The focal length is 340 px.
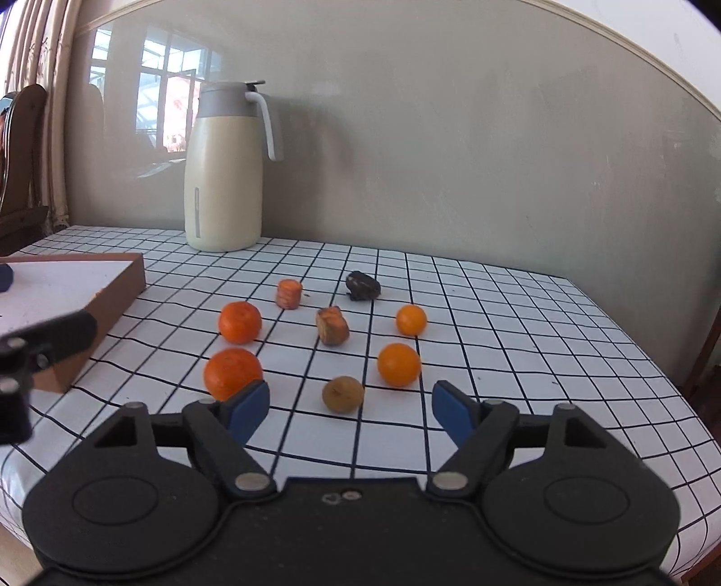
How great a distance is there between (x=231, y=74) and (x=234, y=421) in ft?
2.157

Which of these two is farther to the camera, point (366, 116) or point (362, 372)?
point (366, 116)

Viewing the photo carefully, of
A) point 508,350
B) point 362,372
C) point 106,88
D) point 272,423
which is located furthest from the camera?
point 106,88

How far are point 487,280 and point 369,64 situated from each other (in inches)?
16.83

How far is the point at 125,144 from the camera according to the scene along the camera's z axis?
56.6 centimetres

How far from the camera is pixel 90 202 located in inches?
24.77

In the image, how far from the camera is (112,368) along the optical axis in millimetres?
234

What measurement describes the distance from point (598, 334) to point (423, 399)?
309 mm

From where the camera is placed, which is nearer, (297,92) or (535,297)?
(535,297)

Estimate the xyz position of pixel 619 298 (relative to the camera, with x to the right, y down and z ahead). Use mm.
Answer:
(616, -20, 605)

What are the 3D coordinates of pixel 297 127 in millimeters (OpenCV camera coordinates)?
(-104, -324, 541)

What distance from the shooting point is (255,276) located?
0.436 metres

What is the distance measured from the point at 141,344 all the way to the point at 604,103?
84.7cm

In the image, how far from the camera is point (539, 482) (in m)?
0.052

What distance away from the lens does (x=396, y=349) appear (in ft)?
0.867

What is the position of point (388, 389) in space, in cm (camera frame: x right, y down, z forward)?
(2.7, 6.6, 26.2)

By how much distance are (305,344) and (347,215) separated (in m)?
0.358

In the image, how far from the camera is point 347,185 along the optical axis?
22.85 inches

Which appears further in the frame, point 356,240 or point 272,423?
point 356,240

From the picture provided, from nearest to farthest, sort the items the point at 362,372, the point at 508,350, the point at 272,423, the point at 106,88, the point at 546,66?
1. the point at 272,423
2. the point at 362,372
3. the point at 508,350
4. the point at 546,66
5. the point at 106,88

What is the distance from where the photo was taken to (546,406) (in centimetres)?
24.9

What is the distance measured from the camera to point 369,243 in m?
0.622

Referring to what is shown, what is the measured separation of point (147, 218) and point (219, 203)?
0.315 metres
